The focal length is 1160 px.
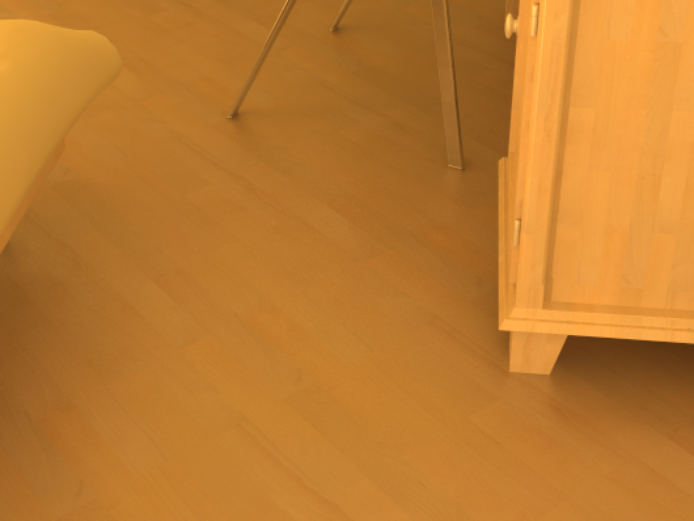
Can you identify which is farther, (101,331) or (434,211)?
(434,211)

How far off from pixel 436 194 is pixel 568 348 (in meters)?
0.49

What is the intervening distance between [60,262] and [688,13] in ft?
3.83

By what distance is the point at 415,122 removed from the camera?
2501 millimetres

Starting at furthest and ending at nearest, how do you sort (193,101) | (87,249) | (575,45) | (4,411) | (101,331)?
(193,101) → (87,249) → (101,331) → (4,411) → (575,45)

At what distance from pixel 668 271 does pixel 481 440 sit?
14.4 inches

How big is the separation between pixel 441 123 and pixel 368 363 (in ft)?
2.61

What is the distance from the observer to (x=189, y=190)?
2288 mm

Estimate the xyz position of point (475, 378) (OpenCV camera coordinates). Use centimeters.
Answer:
(20, 18, 184)

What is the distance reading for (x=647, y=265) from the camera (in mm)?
1730

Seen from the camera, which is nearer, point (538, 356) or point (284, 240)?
point (538, 356)

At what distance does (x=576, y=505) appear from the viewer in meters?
1.63

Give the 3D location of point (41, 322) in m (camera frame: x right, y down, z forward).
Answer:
(-0.52, 0.11, 1.95)

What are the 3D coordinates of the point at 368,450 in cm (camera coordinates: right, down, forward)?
(3, 28, 171)

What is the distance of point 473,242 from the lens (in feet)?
7.01

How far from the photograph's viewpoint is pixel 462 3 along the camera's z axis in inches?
119

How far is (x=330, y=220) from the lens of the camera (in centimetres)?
220

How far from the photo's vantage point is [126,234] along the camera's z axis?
7.10ft

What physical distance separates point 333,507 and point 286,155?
3.14 feet

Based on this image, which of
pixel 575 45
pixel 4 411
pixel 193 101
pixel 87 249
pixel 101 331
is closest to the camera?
pixel 575 45

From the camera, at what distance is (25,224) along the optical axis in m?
2.19

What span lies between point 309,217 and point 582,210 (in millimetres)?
658
